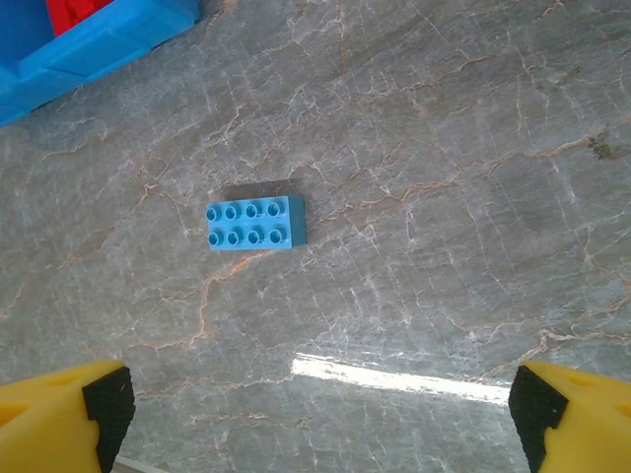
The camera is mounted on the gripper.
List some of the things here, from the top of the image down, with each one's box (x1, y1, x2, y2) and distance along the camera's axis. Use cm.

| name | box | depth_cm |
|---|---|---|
| blue plastic bin | [0, 0, 200, 126] | 26.4 |
| blue toy brick | [206, 195, 307, 250] | 23.2 |

